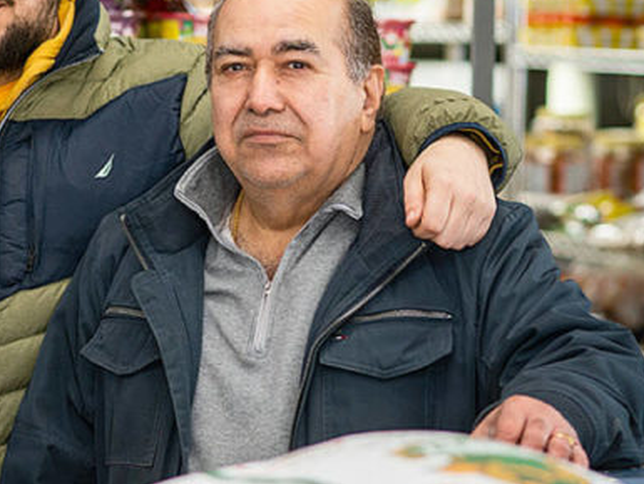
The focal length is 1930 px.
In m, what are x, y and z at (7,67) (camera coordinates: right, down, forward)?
(-0.44, -0.24, 2.66)

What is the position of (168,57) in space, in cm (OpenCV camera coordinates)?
(-23, -27, 282)

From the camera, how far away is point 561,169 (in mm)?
8254

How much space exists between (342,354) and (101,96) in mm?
725

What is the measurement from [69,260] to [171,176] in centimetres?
33

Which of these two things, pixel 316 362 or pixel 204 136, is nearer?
pixel 316 362

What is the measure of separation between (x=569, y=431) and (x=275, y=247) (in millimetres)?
487

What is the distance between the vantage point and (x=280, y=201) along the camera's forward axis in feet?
7.35

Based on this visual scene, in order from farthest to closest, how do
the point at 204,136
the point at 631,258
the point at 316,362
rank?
the point at 631,258, the point at 204,136, the point at 316,362

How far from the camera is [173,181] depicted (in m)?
2.35

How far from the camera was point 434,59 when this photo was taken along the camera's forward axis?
34.5 feet

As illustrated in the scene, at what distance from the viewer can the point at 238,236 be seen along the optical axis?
2.30m

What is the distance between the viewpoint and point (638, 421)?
2.15 m

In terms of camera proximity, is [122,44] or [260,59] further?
[122,44]

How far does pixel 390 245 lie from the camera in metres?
2.20

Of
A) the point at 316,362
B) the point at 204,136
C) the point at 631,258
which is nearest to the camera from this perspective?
the point at 316,362

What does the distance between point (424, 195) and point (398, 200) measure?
0.06 m

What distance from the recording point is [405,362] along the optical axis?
215 cm

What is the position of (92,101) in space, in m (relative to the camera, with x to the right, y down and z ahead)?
(-0.32, -0.20, 2.69)

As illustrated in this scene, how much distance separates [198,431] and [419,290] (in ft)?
0.98

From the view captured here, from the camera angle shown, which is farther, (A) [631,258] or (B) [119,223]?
(A) [631,258]

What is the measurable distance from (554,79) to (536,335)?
24.4 ft

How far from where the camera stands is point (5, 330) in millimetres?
2595
